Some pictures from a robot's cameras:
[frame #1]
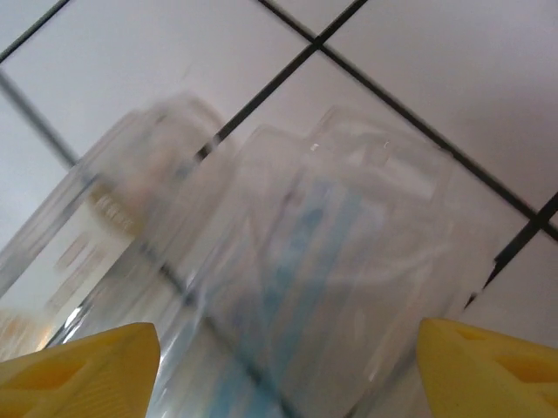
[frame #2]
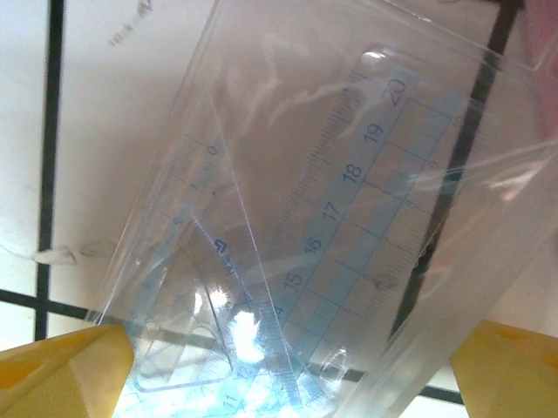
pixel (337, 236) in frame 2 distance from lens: 88mm.
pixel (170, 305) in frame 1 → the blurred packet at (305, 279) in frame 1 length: 48mm.
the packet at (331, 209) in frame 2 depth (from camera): 86mm.
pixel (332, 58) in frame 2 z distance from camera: 78mm.
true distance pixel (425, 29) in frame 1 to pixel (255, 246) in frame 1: 103mm.
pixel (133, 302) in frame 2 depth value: 96mm.
